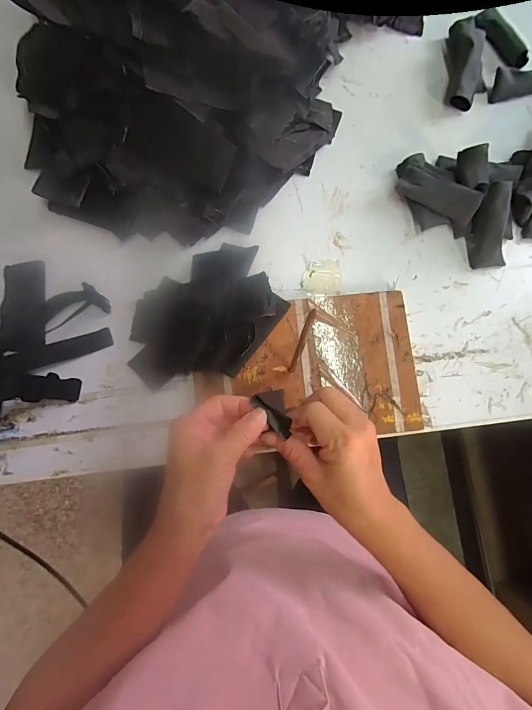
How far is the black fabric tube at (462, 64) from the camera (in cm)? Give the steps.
Edge pixels: (466, 18), (464, 112)
Actual size ~ 13.2 cm
Size in pixels = sqrt((466 - 464)**2 + (112 - 18)**2) = 94 px
Focal length ~ 360 px
Depth = focal length * actual size / size in pixels = 360 * 13.2 / 94 = 50.6 cm
